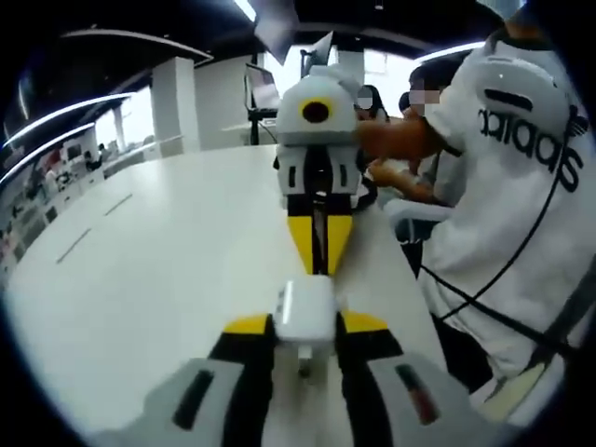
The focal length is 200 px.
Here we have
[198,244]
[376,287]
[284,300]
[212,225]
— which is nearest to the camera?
[284,300]

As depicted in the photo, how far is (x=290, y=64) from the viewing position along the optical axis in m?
3.384

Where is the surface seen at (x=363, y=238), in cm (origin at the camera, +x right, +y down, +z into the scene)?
(7.1, 1.8, 21.8)

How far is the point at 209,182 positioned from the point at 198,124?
5.211 m

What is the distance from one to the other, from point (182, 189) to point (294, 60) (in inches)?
184.12

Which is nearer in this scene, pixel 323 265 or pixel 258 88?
pixel 323 265

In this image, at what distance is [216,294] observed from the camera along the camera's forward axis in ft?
0.500

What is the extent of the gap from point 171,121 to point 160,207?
4.294 meters

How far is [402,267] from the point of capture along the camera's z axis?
0.176 metres

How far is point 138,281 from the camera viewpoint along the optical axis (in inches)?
6.01

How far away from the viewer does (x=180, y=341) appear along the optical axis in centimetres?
10.9

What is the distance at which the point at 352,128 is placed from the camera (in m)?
0.160

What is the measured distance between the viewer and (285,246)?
0.211 meters

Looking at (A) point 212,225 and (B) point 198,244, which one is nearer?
(B) point 198,244

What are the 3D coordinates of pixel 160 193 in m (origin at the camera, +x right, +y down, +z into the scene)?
(-0.324, -0.069, 0.363)

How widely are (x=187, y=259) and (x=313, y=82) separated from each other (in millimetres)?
222

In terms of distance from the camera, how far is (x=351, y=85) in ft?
0.499

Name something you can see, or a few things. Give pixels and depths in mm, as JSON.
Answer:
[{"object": "white charger adapter", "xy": [304, 313], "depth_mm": 101}, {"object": "white counter", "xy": [158, 270], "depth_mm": 171}]
